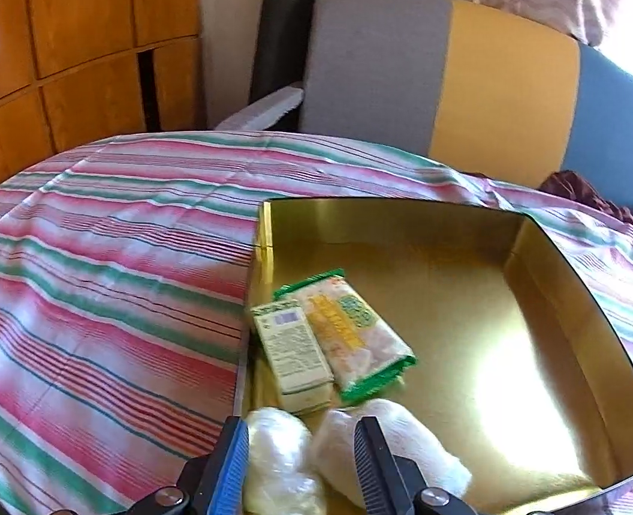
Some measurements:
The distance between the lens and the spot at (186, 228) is 37.5 cm.
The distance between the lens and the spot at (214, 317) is 27.8 cm.
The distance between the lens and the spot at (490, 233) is 35.1 cm.
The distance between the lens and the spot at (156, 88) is 103.0 cm.
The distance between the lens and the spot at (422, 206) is 33.6 cm.
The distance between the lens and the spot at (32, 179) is 51.7 cm.
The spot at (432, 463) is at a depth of 14.5 cm.
